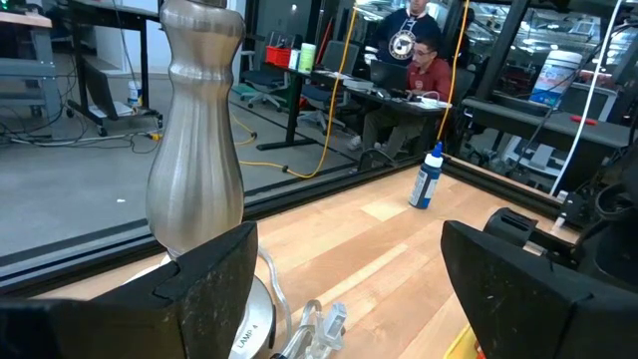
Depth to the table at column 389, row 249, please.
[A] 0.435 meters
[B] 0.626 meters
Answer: A
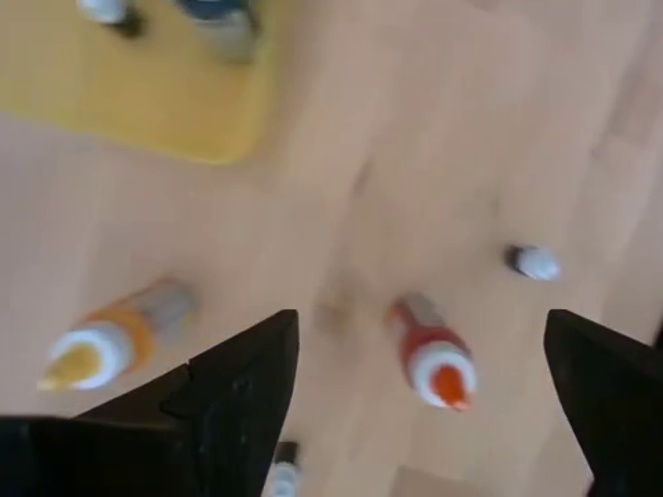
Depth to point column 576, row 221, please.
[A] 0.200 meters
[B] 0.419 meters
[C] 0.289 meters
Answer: C
